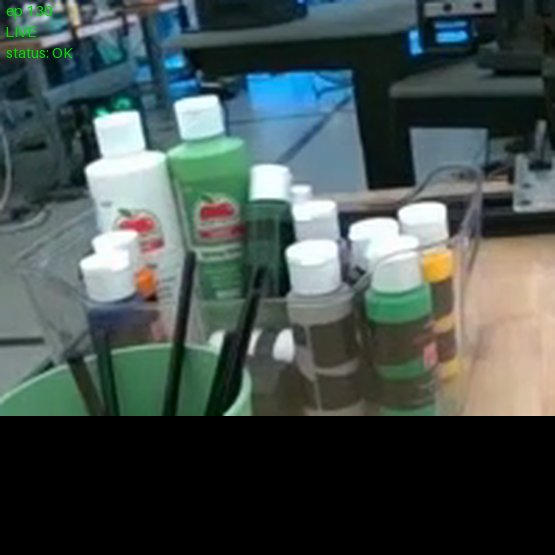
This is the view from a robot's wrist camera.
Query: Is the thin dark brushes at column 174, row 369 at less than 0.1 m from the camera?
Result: No.
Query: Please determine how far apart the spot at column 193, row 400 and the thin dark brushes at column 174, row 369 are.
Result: 0.012 m.
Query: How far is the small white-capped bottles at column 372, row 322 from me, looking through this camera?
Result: 0.450 m.
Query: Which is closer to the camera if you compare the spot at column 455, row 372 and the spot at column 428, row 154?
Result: The spot at column 455, row 372.
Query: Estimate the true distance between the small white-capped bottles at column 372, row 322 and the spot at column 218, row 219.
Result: 0.136 m.
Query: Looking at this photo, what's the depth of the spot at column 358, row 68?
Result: 1.225 m.
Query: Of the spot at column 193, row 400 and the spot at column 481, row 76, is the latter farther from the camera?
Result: Yes.
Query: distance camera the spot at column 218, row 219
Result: 0.546 m.
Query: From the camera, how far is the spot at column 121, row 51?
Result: 4.917 m.
